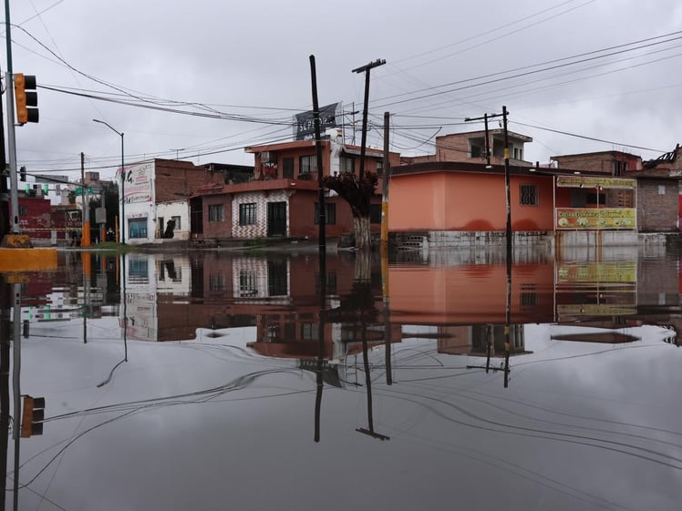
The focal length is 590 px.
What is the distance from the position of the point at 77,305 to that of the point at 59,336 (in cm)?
265

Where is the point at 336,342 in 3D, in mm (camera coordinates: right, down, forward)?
(-32, 687, 4645)

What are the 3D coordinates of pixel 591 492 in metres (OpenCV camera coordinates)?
(0.87, 0.82, 2.04)

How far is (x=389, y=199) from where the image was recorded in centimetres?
3391

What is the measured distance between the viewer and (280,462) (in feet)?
7.51

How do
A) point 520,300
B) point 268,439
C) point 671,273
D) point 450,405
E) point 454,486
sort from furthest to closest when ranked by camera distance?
point 671,273, point 520,300, point 450,405, point 268,439, point 454,486

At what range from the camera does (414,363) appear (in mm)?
3960

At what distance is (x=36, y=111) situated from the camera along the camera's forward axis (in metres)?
14.1

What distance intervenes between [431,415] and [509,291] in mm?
6224

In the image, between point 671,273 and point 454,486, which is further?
point 671,273

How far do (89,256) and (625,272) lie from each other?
24315 millimetres

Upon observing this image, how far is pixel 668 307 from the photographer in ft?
22.1

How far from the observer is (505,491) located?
2.05 metres

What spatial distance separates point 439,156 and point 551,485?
54.3m

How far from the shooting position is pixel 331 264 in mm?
17144

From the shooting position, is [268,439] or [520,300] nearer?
[268,439]

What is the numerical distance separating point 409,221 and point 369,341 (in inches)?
1108

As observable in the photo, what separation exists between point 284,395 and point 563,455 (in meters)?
1.46

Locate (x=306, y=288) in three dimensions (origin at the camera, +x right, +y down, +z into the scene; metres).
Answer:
(-0.56, 0.54, 9.65)

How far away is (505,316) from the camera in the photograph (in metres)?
6.04

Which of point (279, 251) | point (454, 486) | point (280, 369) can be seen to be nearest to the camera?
point (454, 486)

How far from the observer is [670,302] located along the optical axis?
7.16 metres

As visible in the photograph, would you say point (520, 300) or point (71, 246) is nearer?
point (520, 300)
